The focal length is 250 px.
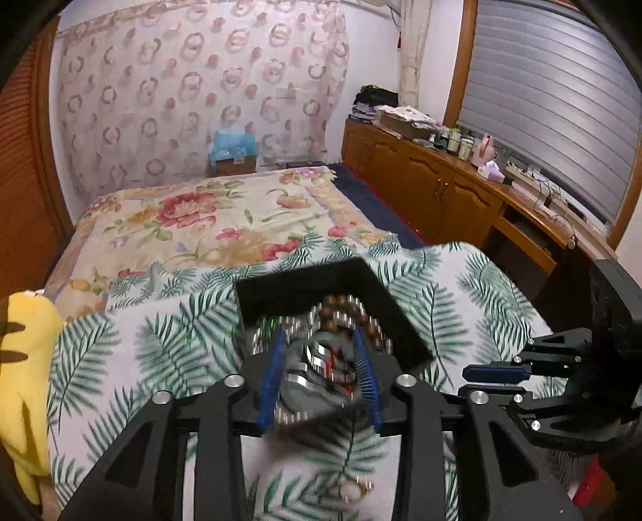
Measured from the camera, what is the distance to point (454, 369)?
8.71 inches

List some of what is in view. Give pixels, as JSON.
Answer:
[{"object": "yellow plush toy", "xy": [24, 384]}]

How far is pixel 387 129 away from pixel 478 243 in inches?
41.72

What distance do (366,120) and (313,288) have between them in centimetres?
203.1

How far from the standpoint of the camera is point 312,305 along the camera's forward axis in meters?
0.250

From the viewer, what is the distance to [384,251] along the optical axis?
31.20 inches

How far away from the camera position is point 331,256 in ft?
2.177

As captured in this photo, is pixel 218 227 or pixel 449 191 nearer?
pixel 218 227

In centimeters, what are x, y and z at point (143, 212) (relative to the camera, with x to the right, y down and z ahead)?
(-77.1, -26.3, 84.5)

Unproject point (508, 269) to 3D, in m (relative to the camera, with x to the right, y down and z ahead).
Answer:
(1.177, -0.021, 1.224)

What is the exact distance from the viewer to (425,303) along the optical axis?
28.6 centimetres

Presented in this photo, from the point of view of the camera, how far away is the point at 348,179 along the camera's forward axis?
1263 millimetres

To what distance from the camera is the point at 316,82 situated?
1.535m

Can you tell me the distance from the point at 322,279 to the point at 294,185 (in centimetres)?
102.5

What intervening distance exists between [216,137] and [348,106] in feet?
3.816

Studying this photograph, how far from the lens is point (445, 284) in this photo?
1.039 feet

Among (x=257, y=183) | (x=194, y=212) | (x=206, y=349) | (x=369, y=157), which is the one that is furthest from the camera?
(x=369, y=157)

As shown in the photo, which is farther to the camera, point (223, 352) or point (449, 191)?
point (449, 191)
